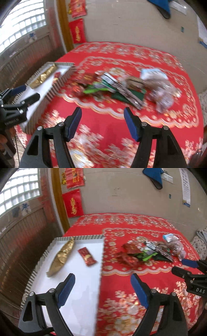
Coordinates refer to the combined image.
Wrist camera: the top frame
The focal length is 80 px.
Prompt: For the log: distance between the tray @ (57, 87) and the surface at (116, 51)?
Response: My estimate is 373mm.

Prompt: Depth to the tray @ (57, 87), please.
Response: That's 244mm.

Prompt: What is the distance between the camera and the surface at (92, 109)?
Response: I'd estimate 202mm.

